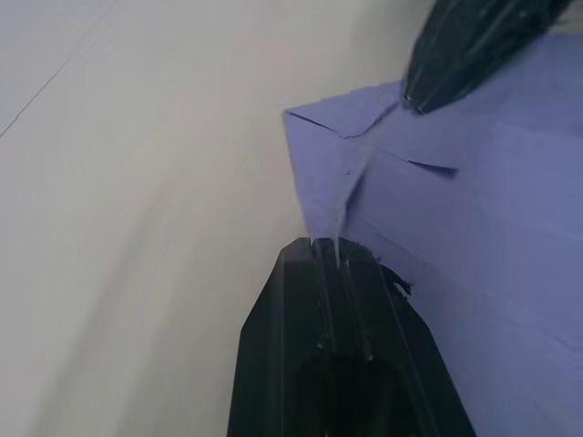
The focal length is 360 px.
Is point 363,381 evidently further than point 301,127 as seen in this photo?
No

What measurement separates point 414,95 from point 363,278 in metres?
0.055

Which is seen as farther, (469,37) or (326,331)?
(469,37)

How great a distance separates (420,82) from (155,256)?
0.305 feet

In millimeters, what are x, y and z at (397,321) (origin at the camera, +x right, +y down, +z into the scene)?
(18, 18, 62)

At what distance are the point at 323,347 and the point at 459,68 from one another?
0.248 ft

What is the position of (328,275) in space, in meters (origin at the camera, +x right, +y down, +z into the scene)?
(0.007, 0.011, 0.070)

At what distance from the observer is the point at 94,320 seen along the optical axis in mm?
111

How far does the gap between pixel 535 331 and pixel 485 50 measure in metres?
0.068

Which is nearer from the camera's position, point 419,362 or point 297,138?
point 419,362

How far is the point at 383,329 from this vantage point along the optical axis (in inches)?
2.37

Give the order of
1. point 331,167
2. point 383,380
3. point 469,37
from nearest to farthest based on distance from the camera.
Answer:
point 383,380 < point 469,37 < point 331,167

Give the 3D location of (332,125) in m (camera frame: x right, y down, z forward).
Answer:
(0.014, -0.032, 0.125)

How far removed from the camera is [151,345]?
0.101 metres

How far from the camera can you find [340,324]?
6.1 centimetres

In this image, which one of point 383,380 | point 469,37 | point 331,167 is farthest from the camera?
point 331,167

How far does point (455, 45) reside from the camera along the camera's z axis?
0.086 metres

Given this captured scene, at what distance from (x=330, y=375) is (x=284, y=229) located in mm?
61

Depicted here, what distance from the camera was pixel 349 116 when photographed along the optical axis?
0.125 metres

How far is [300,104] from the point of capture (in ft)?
0.445

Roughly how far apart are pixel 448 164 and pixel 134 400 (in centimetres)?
11.0

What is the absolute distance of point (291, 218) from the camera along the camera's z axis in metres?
0.114

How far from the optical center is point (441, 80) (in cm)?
9.0
